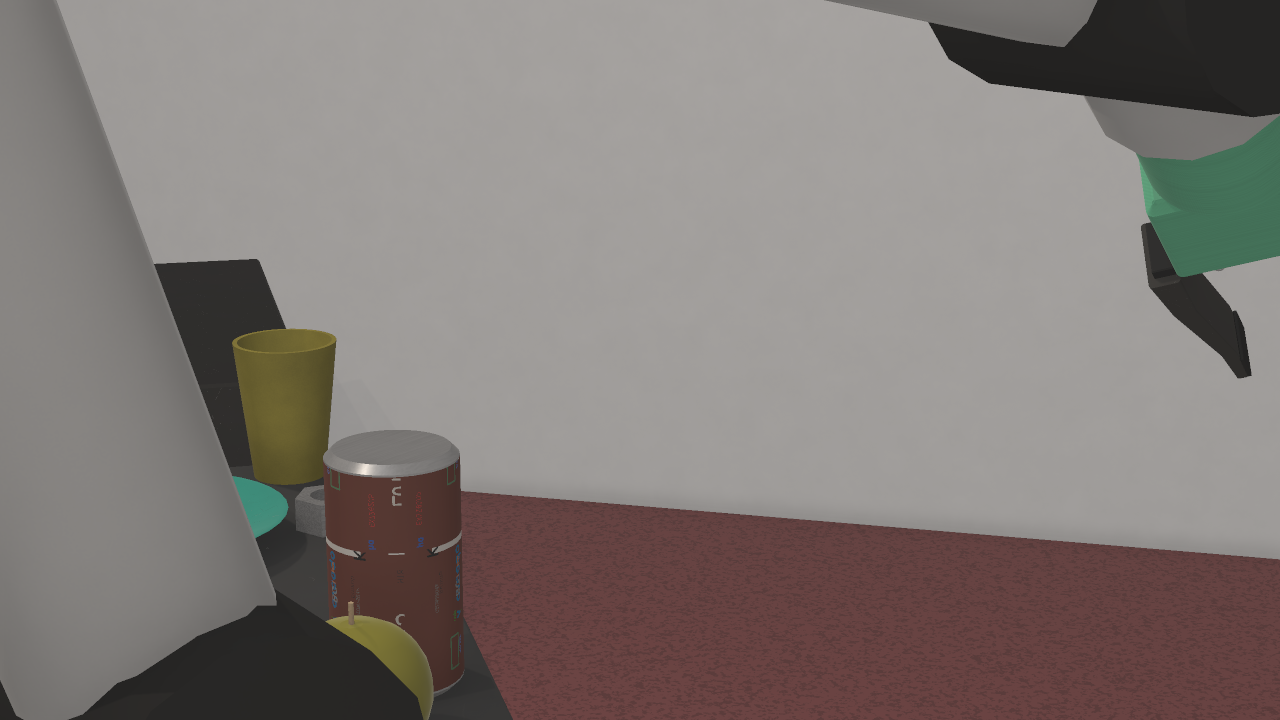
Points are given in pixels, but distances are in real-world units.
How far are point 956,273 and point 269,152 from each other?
1334 mm

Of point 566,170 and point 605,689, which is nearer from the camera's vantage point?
point 605,689

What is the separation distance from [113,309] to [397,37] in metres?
3.269

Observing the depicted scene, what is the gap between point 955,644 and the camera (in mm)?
3131

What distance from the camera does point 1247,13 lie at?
0.570 meters

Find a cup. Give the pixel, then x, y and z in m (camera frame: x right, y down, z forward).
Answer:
[286, 401], at (-0.228, 0.027, 1.265)

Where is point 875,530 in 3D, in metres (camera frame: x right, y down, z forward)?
(0.438, 0.317, 3.655)

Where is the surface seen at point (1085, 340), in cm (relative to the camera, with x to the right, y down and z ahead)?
(79.4, -3.5, 350.2)

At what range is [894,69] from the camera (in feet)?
11.373

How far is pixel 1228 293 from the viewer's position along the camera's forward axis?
3421 mm

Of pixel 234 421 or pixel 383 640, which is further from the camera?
pixel 234 421

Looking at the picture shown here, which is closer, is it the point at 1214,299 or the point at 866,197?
the point at 1214,299

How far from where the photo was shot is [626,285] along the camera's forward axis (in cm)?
368.5

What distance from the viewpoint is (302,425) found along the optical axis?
1275 mm

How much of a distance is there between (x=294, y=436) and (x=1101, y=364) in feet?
8.085

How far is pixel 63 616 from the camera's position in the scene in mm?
490

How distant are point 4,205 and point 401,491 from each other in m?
0.486

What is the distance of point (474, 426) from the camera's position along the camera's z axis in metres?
3.831
